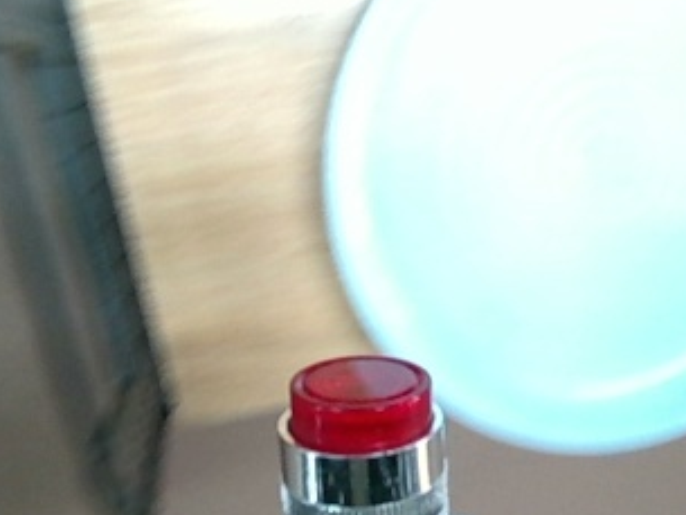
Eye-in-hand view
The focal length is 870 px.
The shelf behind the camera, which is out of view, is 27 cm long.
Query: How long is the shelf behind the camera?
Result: The shelf behind the camera is 27 cm long.
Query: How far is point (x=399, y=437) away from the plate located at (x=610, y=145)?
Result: 18.0 centimetres
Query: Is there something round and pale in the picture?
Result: Yes, there is.
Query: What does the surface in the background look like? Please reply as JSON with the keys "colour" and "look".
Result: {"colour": "light tan", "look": "wood-like"}
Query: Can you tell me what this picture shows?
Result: It shows a red cap-like piece in a shiny metal collar up close, with a blurry pale blue round dish, a light wood-like surface and a dark-edged object behind it.
